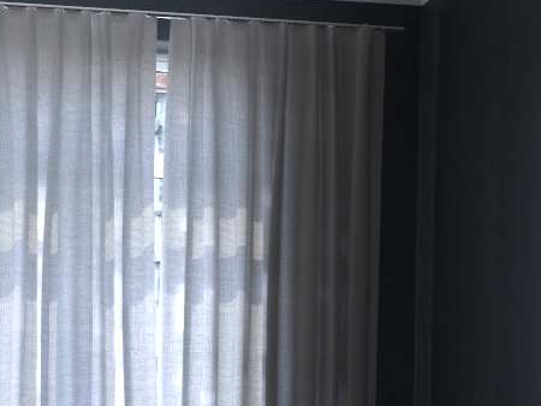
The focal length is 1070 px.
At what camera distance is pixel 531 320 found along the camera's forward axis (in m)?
3.71

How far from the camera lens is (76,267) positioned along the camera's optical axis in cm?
431

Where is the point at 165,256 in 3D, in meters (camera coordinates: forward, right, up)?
(4.43, -0.44, -0.22)

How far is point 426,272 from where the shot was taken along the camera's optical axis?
15.5 feet

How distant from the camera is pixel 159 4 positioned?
4.71 meters

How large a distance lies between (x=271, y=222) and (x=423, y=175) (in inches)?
30.7

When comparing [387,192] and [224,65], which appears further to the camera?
[387,192]

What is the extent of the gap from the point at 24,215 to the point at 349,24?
1.60m

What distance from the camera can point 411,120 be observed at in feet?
16.1

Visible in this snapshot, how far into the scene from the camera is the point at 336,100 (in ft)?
15.1

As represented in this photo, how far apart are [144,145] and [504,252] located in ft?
4.99

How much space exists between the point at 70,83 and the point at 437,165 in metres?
1.59

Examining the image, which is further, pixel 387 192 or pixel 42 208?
pixel 387 192

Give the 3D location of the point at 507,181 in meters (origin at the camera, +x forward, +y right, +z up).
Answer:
(3.97, 0.86, 0.07)

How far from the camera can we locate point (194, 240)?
441 cm

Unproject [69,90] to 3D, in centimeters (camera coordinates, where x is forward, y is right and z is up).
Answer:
(441, -83, 46)

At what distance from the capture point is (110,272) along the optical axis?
4305mm

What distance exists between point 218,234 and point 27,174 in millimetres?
820

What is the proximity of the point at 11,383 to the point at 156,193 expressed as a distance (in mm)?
1117

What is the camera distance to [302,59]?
4639mm
